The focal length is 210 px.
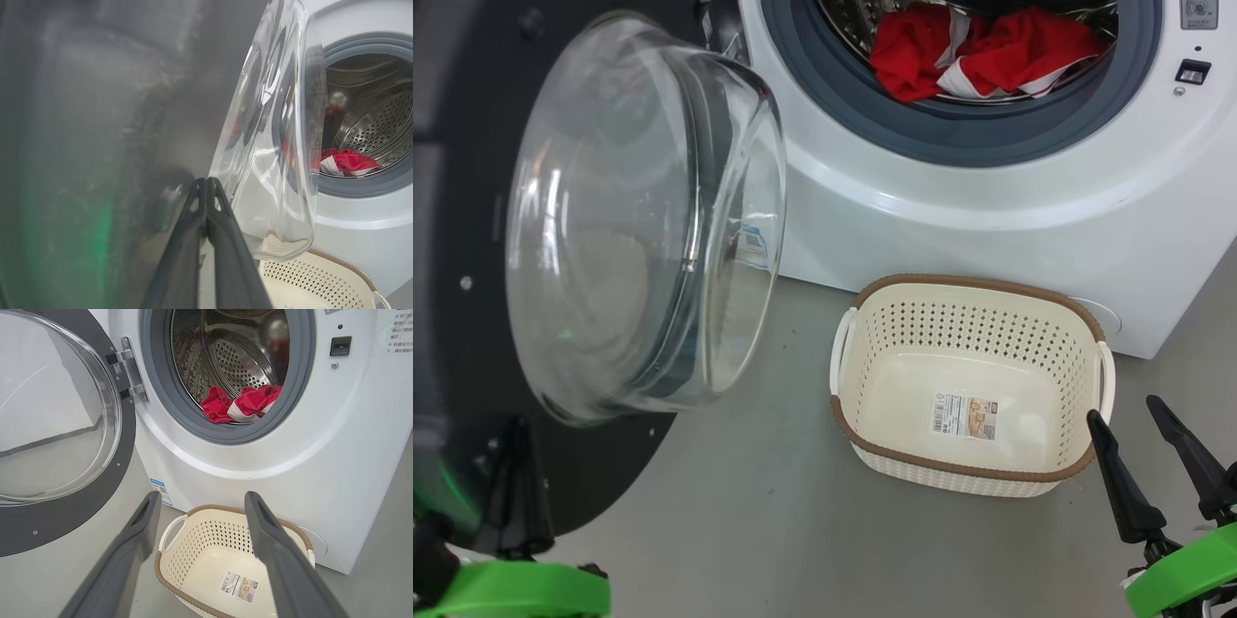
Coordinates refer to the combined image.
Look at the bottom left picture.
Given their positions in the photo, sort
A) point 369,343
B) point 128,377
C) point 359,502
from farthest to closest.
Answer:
point 128,377 > point 359,502 > point 369,343

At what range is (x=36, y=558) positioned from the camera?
0.63 metres

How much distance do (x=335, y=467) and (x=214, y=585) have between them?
36.4 centimetres

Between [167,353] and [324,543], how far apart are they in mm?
515

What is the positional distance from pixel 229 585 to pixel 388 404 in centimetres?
44.9

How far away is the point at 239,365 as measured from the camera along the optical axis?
675mm

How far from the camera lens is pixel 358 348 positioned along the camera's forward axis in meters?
0.25

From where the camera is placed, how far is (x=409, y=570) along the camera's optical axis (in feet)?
1.46

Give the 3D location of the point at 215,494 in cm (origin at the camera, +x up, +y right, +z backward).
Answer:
(-8.2, 2.2, -54.2)

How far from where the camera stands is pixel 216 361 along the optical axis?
0.69 meters

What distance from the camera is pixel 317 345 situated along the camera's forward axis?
0.889 feet

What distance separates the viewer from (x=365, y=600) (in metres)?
0.42

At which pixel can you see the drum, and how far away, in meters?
[239, 365], 0.673 meters

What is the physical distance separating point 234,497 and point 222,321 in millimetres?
516

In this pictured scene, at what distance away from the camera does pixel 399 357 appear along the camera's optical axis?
223mm

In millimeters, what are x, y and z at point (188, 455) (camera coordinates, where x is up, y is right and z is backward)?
(20, -46, -527)

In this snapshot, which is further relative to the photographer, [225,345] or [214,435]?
[225,345]

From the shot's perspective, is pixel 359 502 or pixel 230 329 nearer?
pixel 359 502
